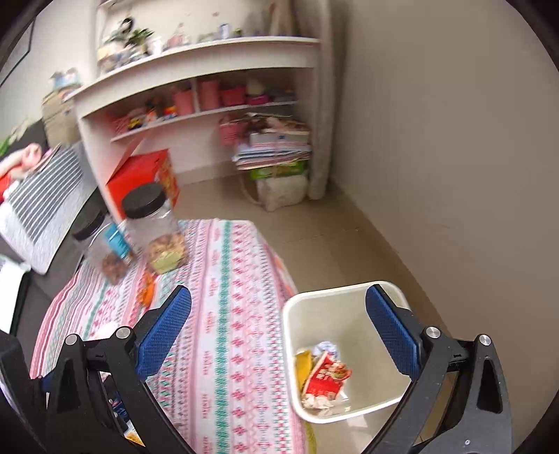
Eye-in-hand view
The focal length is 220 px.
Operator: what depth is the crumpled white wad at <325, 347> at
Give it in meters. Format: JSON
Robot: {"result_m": 0.452}
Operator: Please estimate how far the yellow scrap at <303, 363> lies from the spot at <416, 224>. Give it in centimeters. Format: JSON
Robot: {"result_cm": 49.9}
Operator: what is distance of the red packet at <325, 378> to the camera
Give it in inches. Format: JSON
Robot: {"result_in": 16.0}
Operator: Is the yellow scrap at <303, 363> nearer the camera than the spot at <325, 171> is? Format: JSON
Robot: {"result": true}
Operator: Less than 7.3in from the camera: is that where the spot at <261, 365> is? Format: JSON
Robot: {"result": false}
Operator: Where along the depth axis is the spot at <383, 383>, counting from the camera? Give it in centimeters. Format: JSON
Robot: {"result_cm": 33.5}
